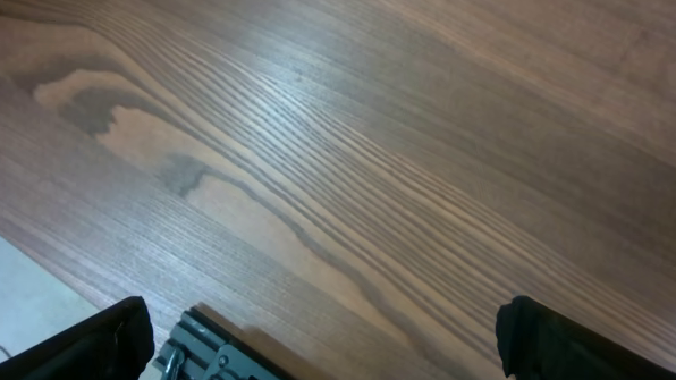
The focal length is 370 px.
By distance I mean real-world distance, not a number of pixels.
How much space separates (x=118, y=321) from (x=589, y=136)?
39.6 cm

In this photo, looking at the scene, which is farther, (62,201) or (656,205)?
(62,201)

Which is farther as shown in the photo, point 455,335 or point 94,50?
point 94,50

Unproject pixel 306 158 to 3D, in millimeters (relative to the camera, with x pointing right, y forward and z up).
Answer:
(-31, 367, 32)

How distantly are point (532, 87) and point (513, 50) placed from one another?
0.04m

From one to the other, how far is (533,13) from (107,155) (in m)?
0.46

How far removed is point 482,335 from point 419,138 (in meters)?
0.19

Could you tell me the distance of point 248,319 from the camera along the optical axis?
0.36 metres

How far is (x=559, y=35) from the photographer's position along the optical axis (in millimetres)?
356

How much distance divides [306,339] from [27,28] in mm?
465

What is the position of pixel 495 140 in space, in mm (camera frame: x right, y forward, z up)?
(150, 353, 48)

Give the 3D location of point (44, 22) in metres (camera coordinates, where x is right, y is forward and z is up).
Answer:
(-0.335, 0.408, 0.192)

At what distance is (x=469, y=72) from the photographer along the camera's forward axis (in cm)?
36.1

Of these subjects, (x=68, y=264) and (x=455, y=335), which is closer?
(x=455, y=335)

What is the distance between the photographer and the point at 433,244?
13.74 inches

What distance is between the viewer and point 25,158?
396mm

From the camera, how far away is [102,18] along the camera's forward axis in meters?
0.40

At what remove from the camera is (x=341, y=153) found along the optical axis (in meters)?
0.36

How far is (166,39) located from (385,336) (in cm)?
38.1

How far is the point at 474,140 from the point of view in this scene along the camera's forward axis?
35.5 centimetres

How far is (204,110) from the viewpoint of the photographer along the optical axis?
38.1cm
